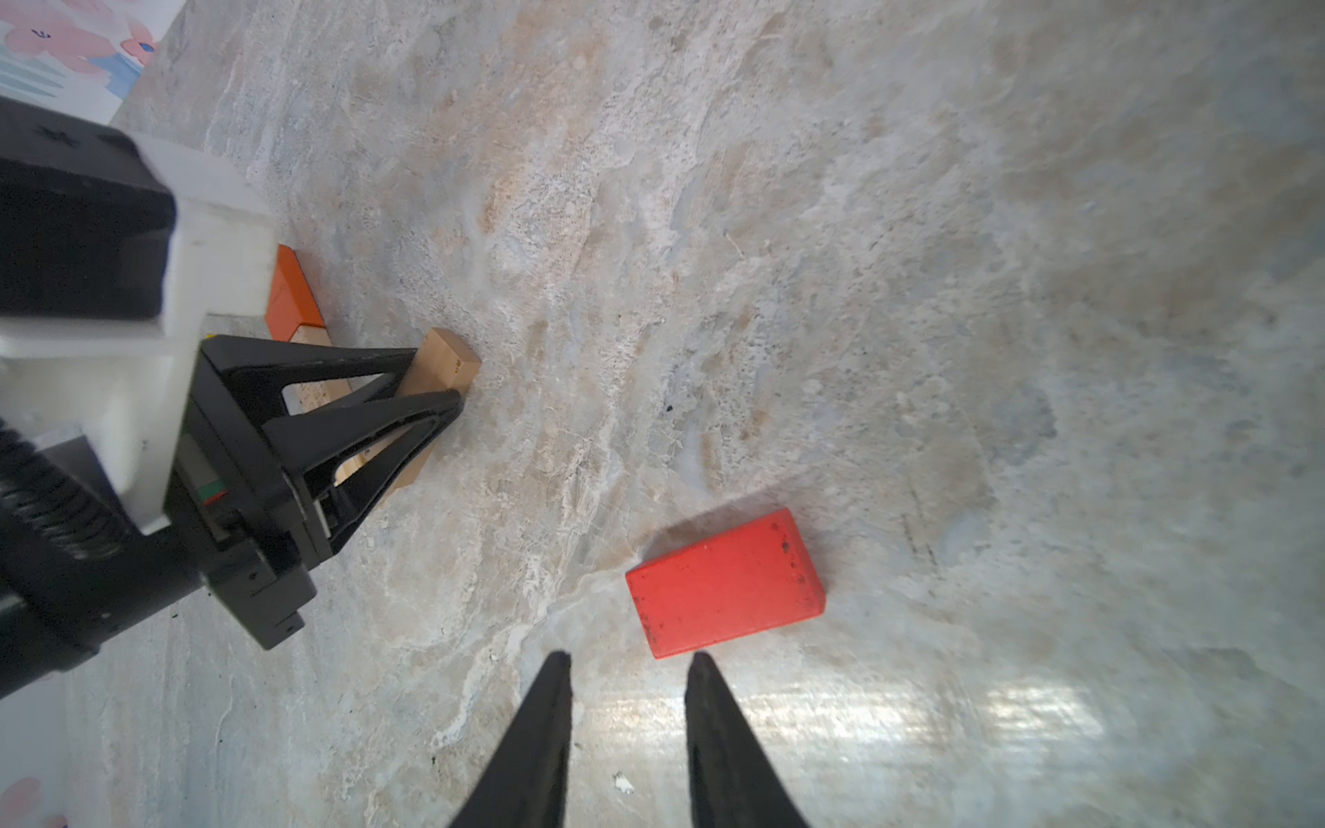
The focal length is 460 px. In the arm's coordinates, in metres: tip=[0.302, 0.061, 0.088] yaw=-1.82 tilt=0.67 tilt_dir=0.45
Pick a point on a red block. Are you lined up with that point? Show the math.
Red block: at (724, 583)
Where the gripper would land, going straight down: (725, 586)
Gap right in the image ≈ 0.000 m
Gap up in the image ≈ 0.001 m
Image right, in the arm's axes = (cos(yaw), sin(yaw)) = (cos(-1.82), sin(-1.82)) = (-0.247, -0.969)
Image up, in the arm's axes = (-sin(yaw), cos(yaw)) = (0.969, -0.247)
Move = gap right × image right + gap up × image up = 0.000 × (-0.247, -0.969) + 0.001 × (0.969, -0.247) = (0.001, 0.000) m
Target = tip + move = (0.302, 0.061) + (0.001, 0.000) = (0.303, 0.061) m
Distance to move = √(0.001² + 0.000²) = 0.001 m
Lined up (within 0.02 m)? 0.001 < 0.02, so yes
